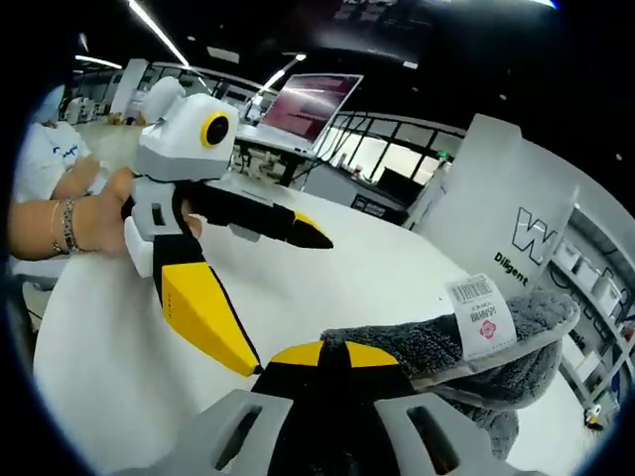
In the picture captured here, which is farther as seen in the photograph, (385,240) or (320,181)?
(320,181)

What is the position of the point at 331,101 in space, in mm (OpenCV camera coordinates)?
(3, -364, 435)

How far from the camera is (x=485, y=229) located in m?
2.038

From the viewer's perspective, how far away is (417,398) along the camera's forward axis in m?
0.054

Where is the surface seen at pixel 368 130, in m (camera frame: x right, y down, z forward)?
(0.942, -2.913, 4.610)

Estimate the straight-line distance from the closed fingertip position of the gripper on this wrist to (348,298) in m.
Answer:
0.134

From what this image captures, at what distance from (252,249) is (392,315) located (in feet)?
0.677

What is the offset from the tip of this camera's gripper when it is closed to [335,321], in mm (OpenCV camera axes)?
(-6, 24, 85)

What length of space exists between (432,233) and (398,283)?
8.093ft

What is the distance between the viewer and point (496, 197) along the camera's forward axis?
1.926m

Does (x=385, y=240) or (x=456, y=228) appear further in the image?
(x=456, y=228)

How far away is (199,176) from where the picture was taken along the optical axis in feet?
0.431

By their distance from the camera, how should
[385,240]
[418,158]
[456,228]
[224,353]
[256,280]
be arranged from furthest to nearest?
[418,158] > [456,228] > [385,240] > [256,280] > [224,353]

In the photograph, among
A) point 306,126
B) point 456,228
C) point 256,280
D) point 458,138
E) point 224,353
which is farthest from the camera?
point 458,138

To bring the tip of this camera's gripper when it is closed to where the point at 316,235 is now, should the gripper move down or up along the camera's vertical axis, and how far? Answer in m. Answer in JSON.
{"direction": "up", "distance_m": 0.066}

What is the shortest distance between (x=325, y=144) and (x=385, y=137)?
211.9cm

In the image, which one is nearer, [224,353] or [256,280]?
[224,353]

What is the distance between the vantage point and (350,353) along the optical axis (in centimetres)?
9.3

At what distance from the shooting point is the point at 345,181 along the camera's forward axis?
7.389 ft

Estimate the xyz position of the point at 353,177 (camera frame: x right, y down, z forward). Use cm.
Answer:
(26.2, -79.9, 229.8)

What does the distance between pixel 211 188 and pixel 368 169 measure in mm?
4815

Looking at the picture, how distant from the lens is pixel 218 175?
0.154 m

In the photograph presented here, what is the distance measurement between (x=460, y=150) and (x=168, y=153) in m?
3.099

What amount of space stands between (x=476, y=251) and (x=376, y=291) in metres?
2.484

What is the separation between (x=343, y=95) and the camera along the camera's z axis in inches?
16.37

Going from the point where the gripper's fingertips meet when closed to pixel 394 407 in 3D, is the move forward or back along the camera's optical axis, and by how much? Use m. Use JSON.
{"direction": "back", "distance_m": 0.076}

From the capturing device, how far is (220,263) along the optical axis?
0.674 feet
